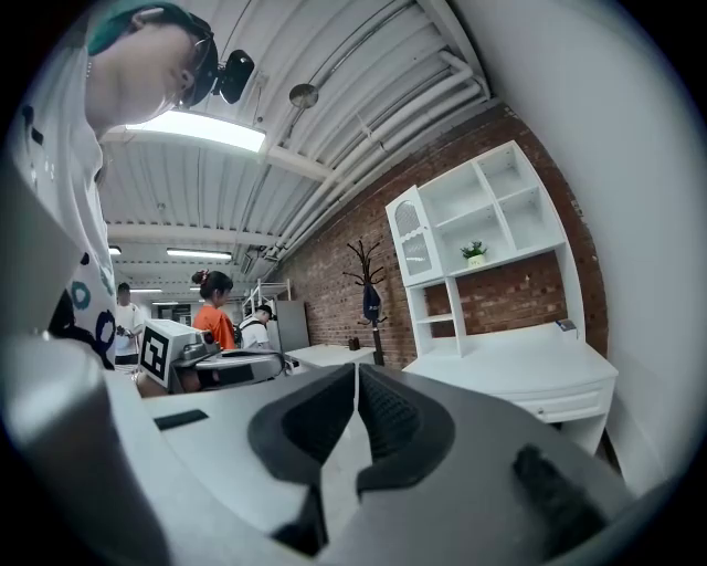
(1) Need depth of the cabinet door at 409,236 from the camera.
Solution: 3.7 ft
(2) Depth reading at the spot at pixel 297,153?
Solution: 5.2 ft
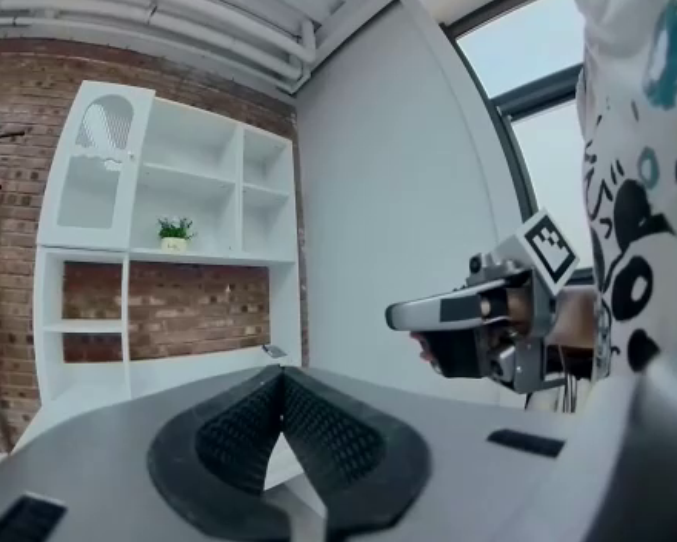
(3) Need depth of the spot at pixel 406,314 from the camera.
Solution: 0.7 ft
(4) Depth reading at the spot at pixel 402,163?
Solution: 3.5 ft
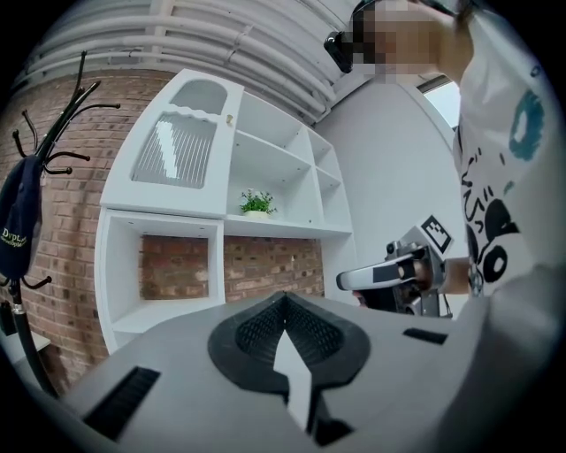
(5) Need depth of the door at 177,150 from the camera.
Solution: 0.9 ft
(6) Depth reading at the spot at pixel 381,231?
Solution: 2.8 ft
